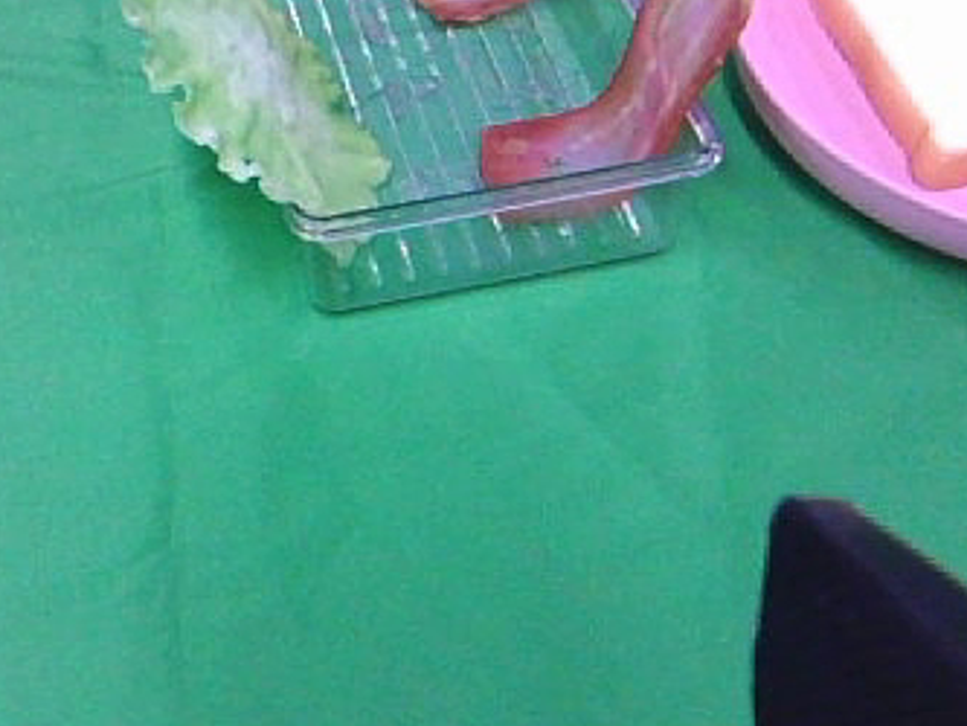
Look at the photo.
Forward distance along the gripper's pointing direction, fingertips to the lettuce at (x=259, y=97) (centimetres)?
31.9 centimetres
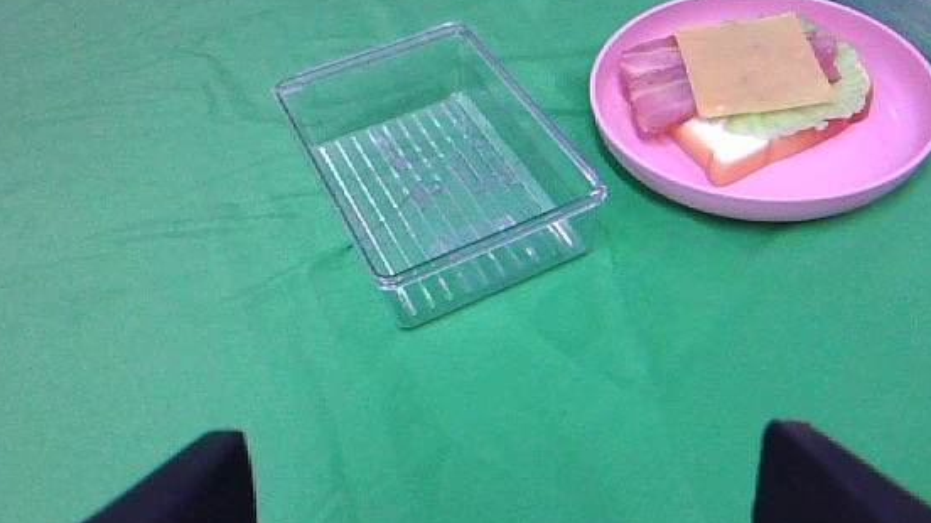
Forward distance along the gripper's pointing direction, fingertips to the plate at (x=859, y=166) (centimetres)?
38.5 centimetres
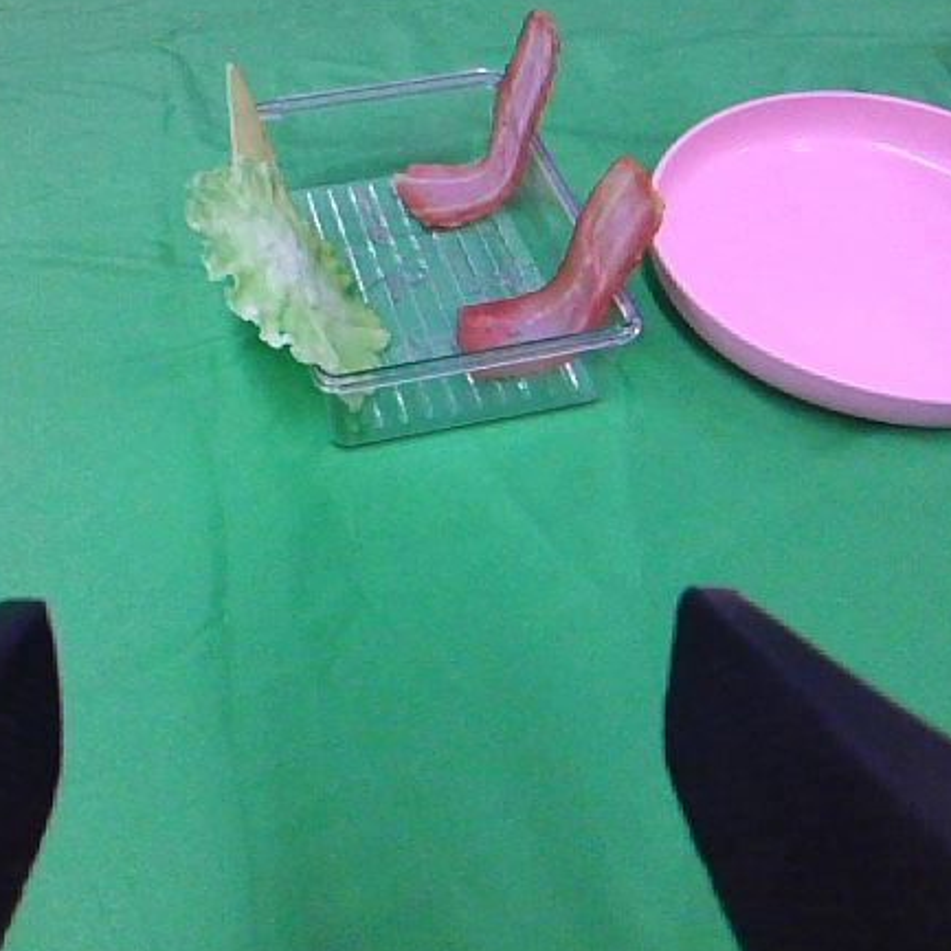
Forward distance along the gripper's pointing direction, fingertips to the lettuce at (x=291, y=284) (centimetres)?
31.6 centimetres
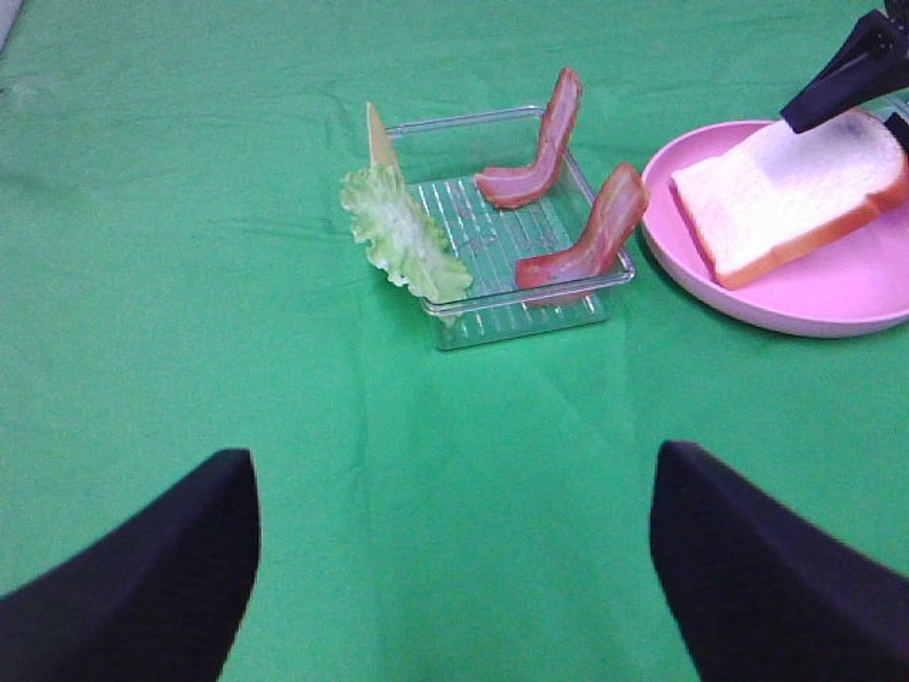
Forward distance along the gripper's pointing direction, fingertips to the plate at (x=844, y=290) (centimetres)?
34.6 centimetres
